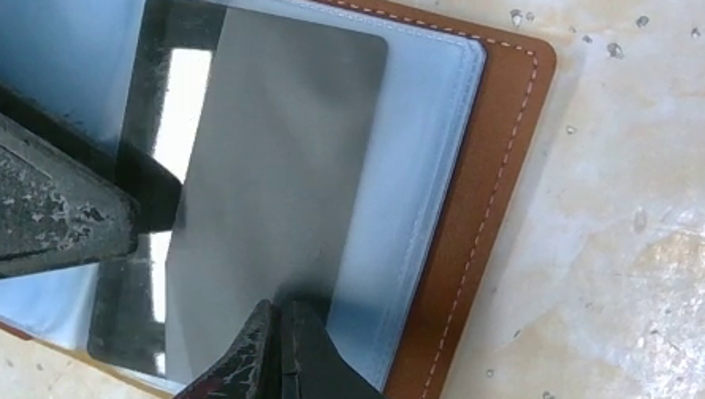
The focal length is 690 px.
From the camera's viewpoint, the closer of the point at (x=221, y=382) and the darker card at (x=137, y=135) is the point at (x=221, y=382).
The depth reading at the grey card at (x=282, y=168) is 14.9 centimetres.
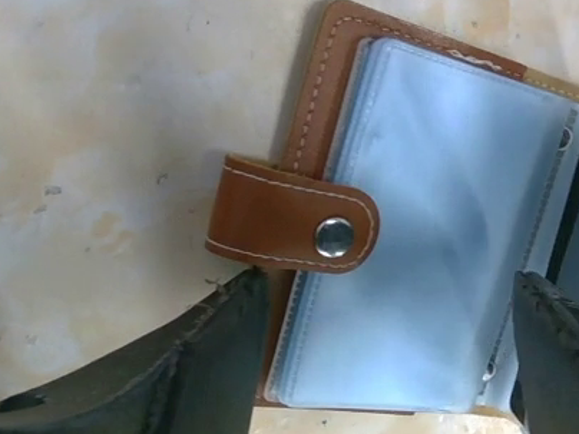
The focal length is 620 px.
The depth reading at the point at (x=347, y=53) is 14.5 centimetres.
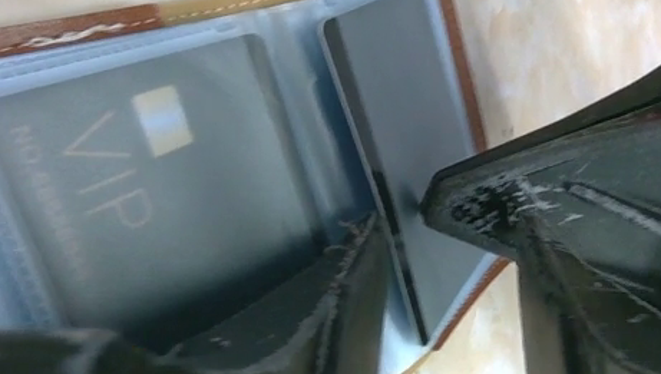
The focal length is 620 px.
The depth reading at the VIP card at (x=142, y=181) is 12.1 centimetres.
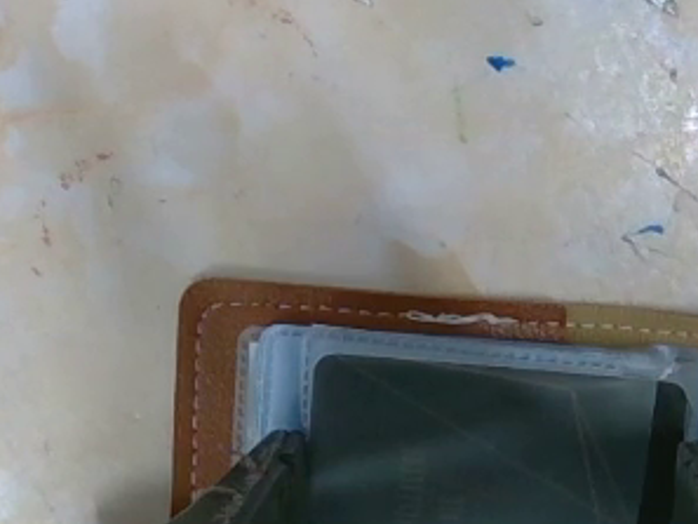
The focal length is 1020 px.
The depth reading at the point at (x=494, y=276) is 15.5 centimetres.
